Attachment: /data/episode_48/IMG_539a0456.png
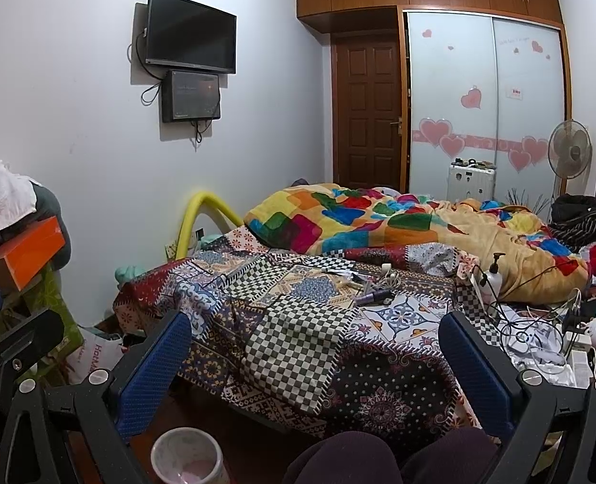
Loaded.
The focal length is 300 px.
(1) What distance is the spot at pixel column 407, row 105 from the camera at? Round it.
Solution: 2.2 m.
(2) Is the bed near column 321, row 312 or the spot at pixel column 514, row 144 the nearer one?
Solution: The bed near column 321, row 312.
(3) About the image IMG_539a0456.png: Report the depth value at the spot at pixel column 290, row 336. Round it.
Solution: 0.6 m.
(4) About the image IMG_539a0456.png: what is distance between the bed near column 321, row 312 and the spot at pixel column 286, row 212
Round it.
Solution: 0.6 m.
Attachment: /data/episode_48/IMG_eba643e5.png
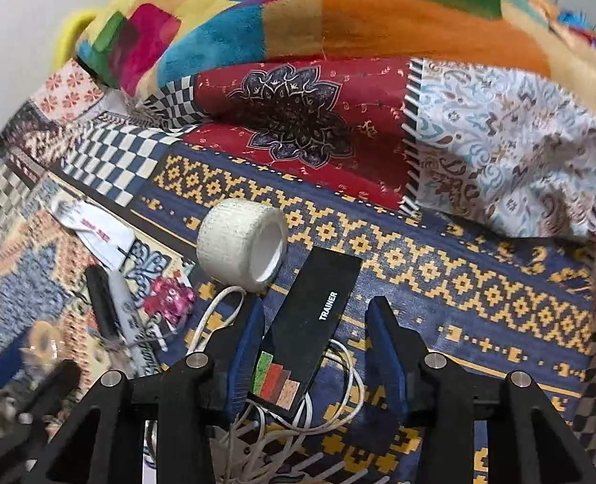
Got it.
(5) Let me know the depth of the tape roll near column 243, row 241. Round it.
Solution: 0.1 m.
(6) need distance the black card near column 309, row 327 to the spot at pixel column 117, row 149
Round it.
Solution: 0.2 m.
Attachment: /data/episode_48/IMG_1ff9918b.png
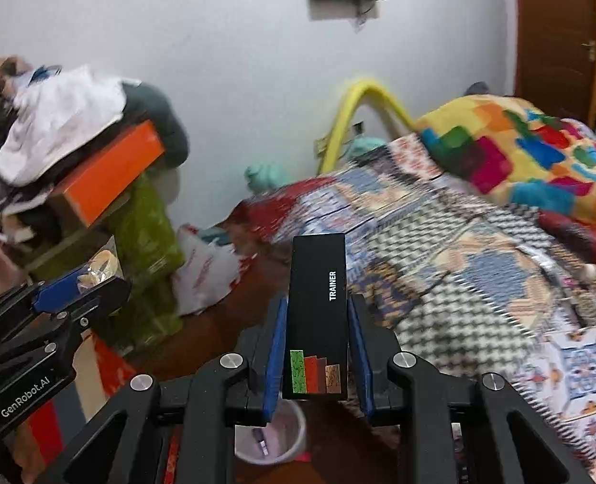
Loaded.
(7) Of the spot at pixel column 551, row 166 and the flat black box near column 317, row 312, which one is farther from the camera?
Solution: The spot at pixel column 551, row 166.
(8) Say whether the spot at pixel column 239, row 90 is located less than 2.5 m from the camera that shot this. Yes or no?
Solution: Yes.
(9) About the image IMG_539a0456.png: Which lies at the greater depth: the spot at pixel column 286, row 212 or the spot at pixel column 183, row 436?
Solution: The spot at pixel column 286, row 212.
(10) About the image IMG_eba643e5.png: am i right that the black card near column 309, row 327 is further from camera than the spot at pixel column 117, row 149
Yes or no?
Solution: No.
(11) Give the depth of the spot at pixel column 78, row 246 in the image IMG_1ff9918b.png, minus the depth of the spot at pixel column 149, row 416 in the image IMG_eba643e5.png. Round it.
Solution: 0.5 m.
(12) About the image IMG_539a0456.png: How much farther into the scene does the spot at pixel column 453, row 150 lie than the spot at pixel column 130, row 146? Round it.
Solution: 0.9 m.
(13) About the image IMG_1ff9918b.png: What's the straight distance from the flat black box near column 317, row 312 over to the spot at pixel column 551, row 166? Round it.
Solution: 0.9 m.
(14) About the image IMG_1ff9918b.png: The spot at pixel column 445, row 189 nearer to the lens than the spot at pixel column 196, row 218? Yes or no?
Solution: Yes.
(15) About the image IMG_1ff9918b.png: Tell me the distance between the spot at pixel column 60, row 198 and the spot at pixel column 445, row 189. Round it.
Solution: 0.8 m.
